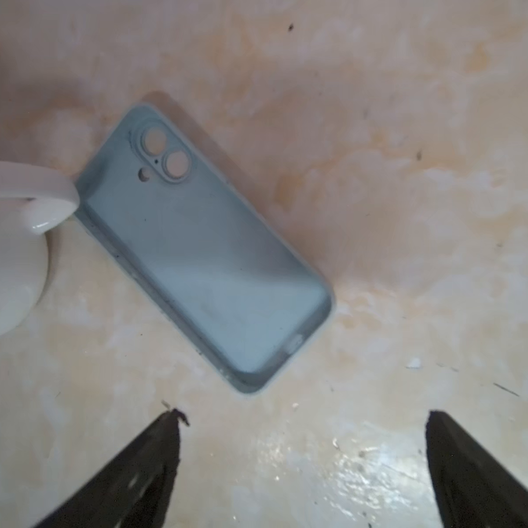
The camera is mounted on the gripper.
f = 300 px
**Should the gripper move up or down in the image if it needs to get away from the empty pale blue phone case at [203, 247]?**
down

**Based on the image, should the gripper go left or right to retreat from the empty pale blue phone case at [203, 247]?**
right

